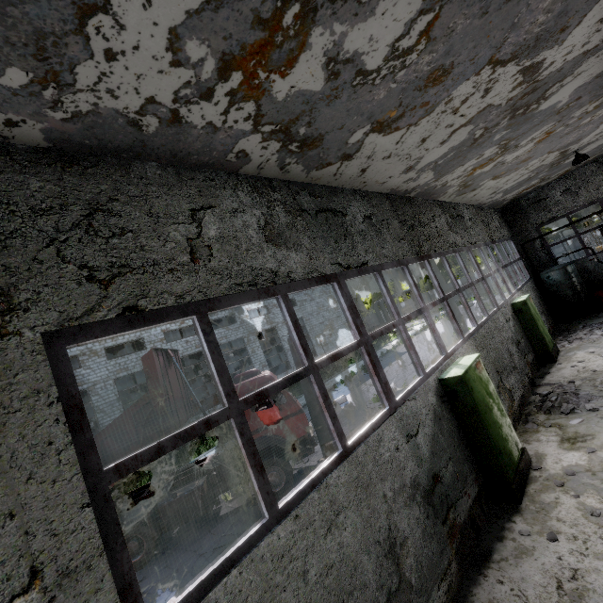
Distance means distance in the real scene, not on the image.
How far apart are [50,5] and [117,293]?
2077 mm

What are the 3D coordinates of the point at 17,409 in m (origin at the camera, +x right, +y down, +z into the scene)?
(-2.06, 0.78, 2.18)

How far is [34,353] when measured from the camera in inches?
92.4

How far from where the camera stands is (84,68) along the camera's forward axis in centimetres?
241

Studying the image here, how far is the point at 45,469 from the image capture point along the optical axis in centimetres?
217

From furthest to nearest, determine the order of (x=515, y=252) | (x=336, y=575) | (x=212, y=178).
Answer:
1. (x=515, y=252)
2. (x=212, y=178)
3. (x=336, y=575)

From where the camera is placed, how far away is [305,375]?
4039 mm

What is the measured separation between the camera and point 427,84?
426 cm

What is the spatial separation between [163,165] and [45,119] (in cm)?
119

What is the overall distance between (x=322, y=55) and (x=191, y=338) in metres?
27.1

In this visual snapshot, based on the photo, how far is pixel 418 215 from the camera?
8711 mm

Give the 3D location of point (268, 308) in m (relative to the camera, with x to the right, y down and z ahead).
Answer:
(-3.72, 0.81, 34.53)

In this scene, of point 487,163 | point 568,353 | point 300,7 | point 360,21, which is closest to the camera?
point 300,7

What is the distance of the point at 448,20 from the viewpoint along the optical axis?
335cm

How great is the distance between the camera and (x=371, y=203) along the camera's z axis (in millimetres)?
7020

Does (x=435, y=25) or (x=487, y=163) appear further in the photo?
(x=487, y=163)

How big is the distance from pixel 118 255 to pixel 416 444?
16.6ft

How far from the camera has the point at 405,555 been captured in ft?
13.1

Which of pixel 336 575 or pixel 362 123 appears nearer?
pixel 336 575

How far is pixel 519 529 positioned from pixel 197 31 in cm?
790

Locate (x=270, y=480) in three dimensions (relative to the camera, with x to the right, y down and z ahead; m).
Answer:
(-0.95, 5.59, 9.38)

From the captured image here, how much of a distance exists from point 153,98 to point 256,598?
15.5ft

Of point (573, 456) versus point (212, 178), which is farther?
point (573, 456)
